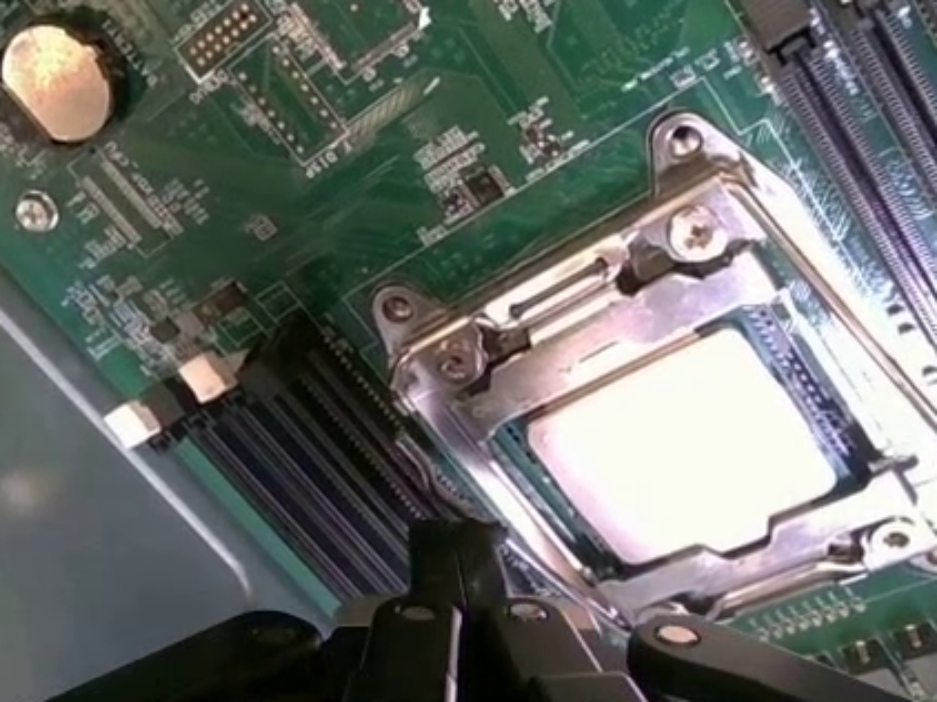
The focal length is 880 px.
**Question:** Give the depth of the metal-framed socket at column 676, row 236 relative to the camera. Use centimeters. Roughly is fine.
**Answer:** The camera is 14 centimeters from the metal-framed socket at column 676, row 236.

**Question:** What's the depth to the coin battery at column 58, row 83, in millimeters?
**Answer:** It's roughly 148 millimeters from the lens.

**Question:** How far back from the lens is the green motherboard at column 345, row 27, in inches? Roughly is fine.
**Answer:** Roughly 5 inches from the viewpoint.

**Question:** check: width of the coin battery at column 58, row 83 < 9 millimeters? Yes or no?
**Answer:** No

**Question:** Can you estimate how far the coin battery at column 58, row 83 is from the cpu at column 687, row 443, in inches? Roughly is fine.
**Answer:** approx 5 inches

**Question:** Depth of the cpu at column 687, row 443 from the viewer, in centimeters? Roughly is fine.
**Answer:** It's roughly 15 centimeters from the lens.

